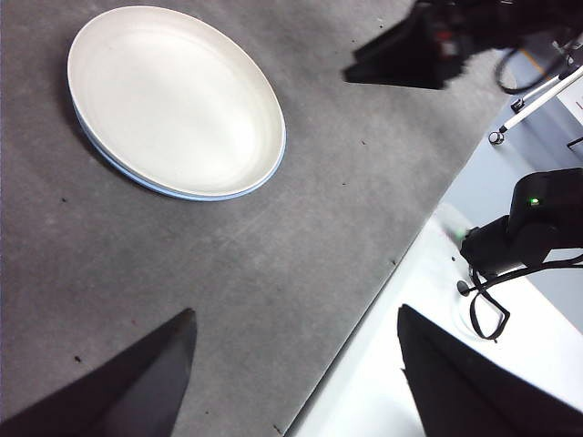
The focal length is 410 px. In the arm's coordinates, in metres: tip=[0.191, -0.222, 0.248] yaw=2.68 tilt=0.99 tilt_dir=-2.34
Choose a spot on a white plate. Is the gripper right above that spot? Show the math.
White plate: at (173, 100)
Going straight down, the gripper lands at: (166, 415)
Gap right in the image ≈ -0.044 m
Gap up in the image ≈ 0.279 m
Image right, in the arm's axes = (cos(yaw), sin(yaw)) = (cos(2.68), sin(2.68)) = (-0.895, 0.445)
Image up, in the arm's axes = (-sin(yaw), cos(yaw)) = (-0.445, -0.895)
Move = gap right × image right + gap up × image up = -0.044 × (-0.895, 0.445) + 0.279 × (-0.445, -0.895) = (-0.085, -0.269) m
Target = tip + move = (0.191, -0.222) + (-0.085, -0.269) = (0.106, -0.491) m
Distance to move = √((-0.085)² + (-0.269)²) = 0.282 m
Lined up (within 0.02 m)? 0.282 ≥ 0.02, so no
